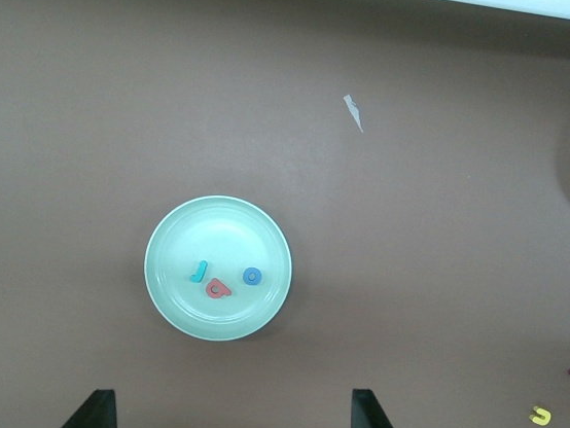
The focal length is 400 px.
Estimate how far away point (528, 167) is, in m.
0.553
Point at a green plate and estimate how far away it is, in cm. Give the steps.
Position in the image: (221, 232)
Endpoints: (166, 216), (269, 319)
Apparent span = √((269 − 166)² + (319 − 216)²) = 146 px
True span ≈ 19.9 cm
Distance from the camera = focal length × true span ÷ apparent span = 400 × 19.9 ÷ 146 = 54.5 cm
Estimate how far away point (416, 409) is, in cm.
58.5
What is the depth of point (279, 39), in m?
0.537
